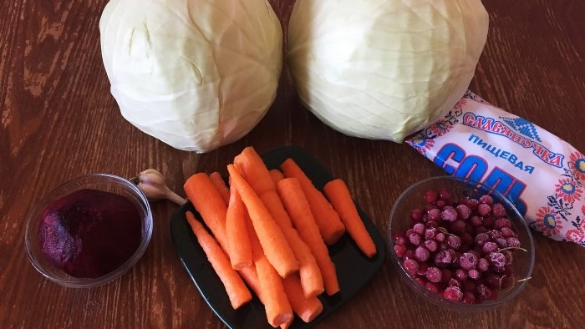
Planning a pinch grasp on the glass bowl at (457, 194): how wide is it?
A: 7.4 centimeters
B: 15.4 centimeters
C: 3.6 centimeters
B
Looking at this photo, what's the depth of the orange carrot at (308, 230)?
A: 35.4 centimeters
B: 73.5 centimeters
B
